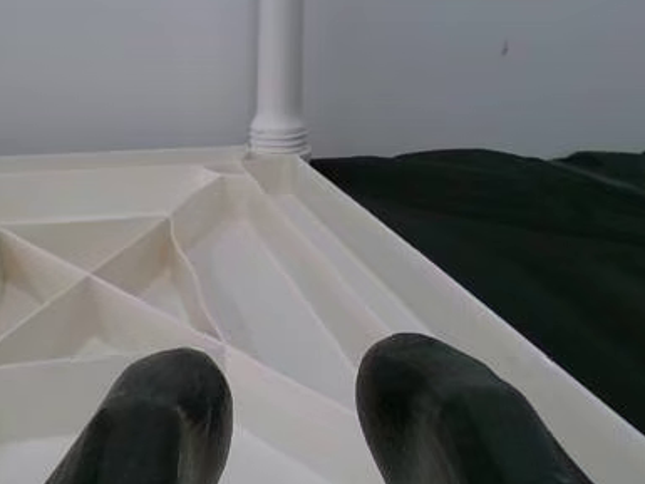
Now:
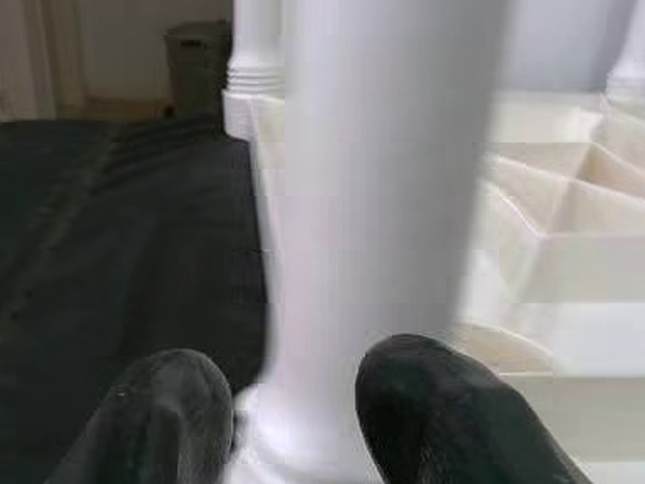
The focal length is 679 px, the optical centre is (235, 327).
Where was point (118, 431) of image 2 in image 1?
on the gripper
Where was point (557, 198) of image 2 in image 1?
[63, 301]
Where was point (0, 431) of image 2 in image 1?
out of view
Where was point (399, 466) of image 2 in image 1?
on the gripper
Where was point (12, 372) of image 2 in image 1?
out of view
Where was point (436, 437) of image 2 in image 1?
on the gripper
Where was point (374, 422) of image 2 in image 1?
on the gripper
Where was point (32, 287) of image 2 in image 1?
out of view
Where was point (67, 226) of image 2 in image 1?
out of view
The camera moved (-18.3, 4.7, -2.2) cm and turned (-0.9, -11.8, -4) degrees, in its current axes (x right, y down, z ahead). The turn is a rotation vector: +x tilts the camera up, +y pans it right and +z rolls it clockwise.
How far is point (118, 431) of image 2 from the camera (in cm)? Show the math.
In image 1: it moves with the camera, so can't triangulate
Depth ≈ 7.0 cm
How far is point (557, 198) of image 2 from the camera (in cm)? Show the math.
In image 1: (63, 301)
Lens distortion: small
Corrected for the turn = (63, 301) rotated by (0.9, 11.8, 4) degrees = (209, 284)
Parallax in x = 209 - 557 = -348 px
Pixels from centre = 209 - 235 = -26 px
Depth = (focal length · move right - pixels from centre · move ahead) / parallax = (679 · (-18.3) - (-26) · (-2.2)) / (-348) = (-12425.7 - 57.2) / (-348) = -12482.9 / (-348) = 35.9 cm
